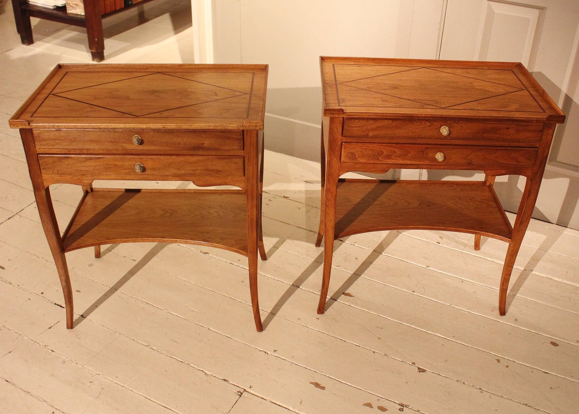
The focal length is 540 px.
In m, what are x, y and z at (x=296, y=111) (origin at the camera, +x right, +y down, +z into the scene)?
(0.04, -0.52, 2.95)

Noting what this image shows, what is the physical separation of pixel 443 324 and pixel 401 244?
1.62 feet

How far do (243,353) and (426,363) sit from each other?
0.65 metres

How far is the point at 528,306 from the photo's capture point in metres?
2.12

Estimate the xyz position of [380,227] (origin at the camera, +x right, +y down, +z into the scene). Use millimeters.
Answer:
(338, 75, 1980)

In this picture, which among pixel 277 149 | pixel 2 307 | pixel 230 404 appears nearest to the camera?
pixel 230 404

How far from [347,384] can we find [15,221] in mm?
1733

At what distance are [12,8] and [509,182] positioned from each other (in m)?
4.72

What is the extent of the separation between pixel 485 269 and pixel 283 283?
2.87 feet

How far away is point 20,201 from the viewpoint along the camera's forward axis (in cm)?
265

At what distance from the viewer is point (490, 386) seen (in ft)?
5.90

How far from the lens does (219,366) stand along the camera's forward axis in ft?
6.05

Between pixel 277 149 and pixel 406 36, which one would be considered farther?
pixel 277 149

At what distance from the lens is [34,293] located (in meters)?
2.12

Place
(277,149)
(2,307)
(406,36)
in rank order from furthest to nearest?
(277,149)
(406,36)
(2,307)

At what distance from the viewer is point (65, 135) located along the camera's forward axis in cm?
159

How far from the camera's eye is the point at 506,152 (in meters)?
1.71

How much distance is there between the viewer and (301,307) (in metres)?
2.09

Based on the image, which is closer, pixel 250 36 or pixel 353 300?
pixel 353 300

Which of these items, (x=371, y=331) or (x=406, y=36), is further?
(x=406, y=36)

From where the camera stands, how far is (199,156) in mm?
1621

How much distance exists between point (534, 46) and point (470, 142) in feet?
2.92

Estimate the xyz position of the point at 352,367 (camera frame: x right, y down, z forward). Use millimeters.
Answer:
(219, 556, 1858)
